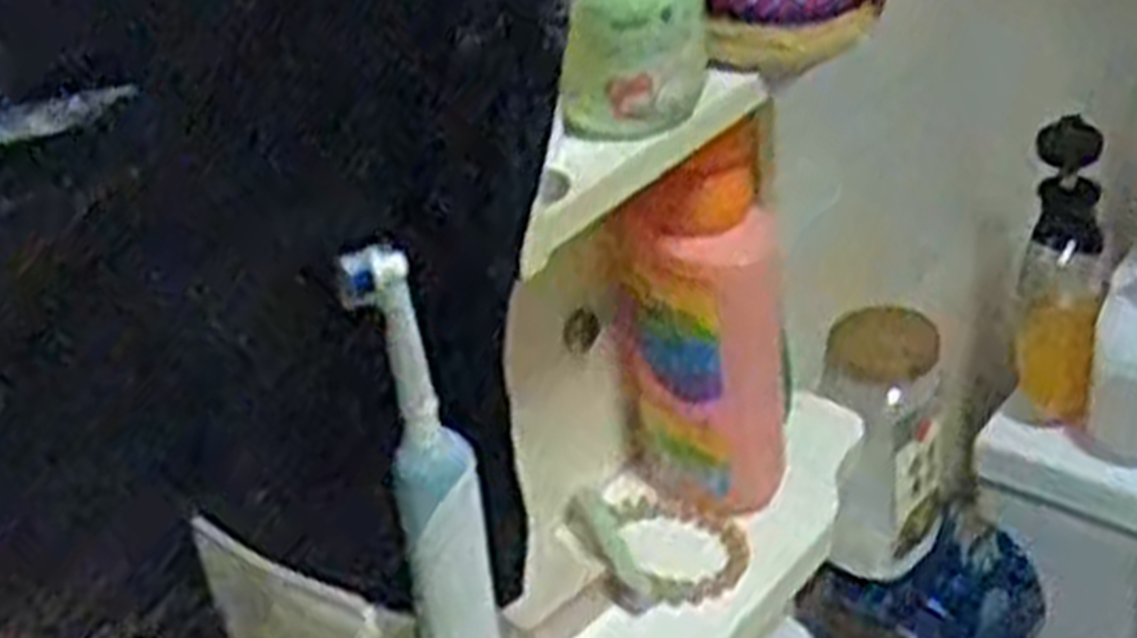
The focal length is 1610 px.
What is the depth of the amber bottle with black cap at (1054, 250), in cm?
110.1
